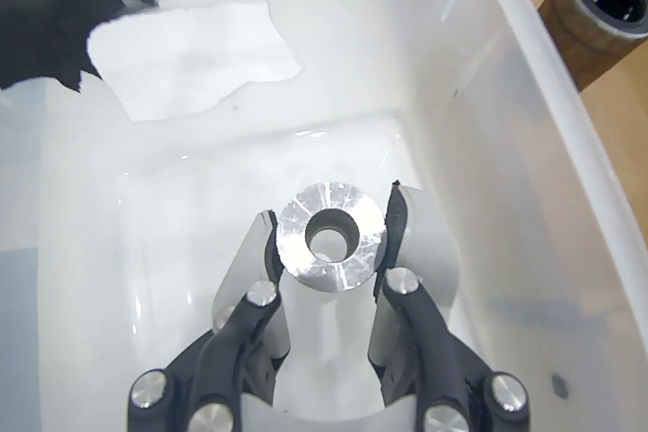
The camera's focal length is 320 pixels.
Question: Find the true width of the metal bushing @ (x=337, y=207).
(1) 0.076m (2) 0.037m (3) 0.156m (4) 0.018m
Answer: (2) 0.037m

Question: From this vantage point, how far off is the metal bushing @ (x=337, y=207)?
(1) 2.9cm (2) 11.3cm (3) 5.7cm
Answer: (2) 11.3cm

